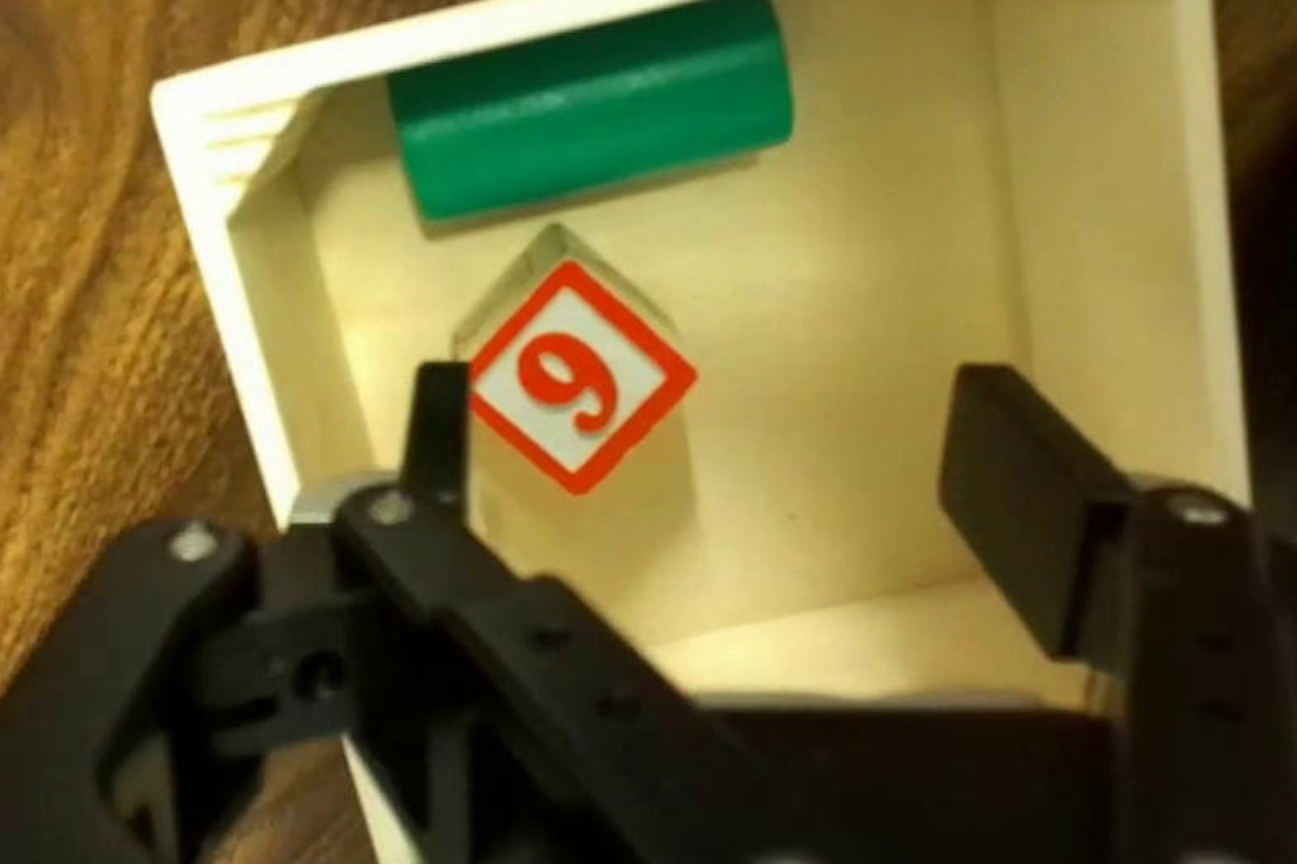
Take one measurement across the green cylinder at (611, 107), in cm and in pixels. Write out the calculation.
Physical span ≈ 6.1 cm
Endpoints: (400, 157), (789, 66)
Span in the image = √((789 − 400)² + (157 − 66)²) = 400 px
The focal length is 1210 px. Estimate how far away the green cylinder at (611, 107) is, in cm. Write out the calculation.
Distance from the camera = focal length × physical span / span in the image = 1210 × 6.1 / 400 = 18.5 cm
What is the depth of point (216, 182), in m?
0.16
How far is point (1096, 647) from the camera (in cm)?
12.8
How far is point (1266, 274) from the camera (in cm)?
22.4
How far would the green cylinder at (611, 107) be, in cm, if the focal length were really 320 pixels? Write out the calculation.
Distance from the camera = focal length × physical span / span in the image = 320 × 6.1 / 400 = 4.9 cm
